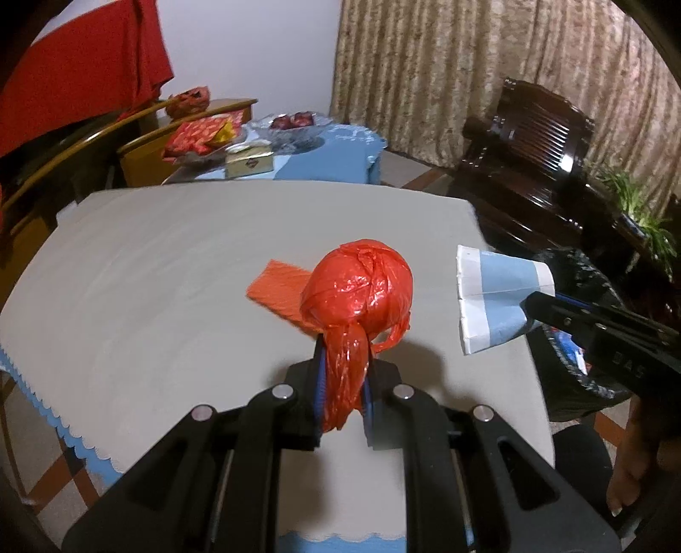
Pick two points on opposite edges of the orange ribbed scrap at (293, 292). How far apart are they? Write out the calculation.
True size ~ 7.0 cm
Endpoints: (279, 317), (307, 270)
Size in pixels = sqrt((307 - 279)**2 + (317 - 270)**2) = 55 px
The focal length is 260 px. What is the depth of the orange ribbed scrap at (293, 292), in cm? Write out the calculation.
Depth = focal length * true size / size in pixels = 260 * 7.0 / 55 = 33.1 cm
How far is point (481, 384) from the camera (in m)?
0.267
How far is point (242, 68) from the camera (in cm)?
131.7
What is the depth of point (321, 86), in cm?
200.1
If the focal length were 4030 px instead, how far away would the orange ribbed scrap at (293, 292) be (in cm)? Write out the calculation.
Depth = focal length * true size / size in pixels = 4030 * 7.0 / 55 = 512.9 cm
